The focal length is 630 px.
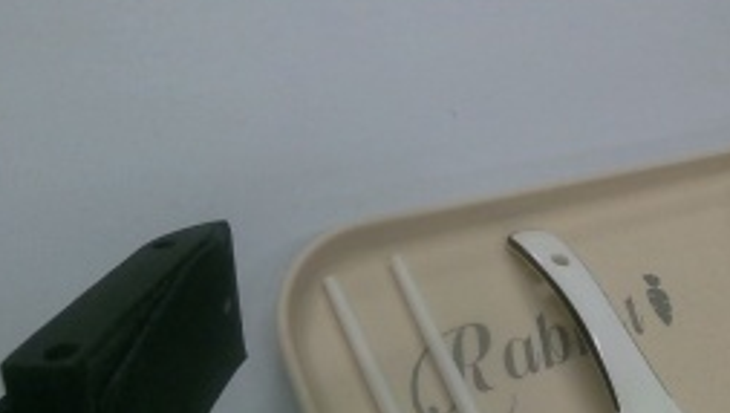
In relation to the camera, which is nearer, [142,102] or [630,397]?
[630,397]

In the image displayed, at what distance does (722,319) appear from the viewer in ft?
0.657

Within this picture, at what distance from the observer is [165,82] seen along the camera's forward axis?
0.232 meters

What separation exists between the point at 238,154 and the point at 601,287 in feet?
0.422

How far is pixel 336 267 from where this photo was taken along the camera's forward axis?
7.19 inches

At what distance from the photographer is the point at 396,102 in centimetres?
25.1

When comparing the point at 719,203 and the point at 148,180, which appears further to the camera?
the point at 719,203

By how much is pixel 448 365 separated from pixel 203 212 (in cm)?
8.6

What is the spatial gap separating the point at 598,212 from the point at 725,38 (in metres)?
0.215

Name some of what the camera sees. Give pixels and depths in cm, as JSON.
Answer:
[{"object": "chopsticks", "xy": [454, 382], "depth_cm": 16.5}]

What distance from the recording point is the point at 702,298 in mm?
204

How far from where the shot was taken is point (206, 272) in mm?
89

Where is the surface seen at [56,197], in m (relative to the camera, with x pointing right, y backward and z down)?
(-0.087, -0.190, -0.002)

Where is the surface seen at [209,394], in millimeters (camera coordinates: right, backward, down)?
(-21, -89, 26)

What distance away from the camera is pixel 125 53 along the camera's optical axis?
0.238m

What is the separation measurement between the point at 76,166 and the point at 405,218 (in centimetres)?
10.0

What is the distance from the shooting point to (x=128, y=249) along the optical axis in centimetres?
18.2

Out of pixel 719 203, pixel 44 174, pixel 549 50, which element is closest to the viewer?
pixel 44 174
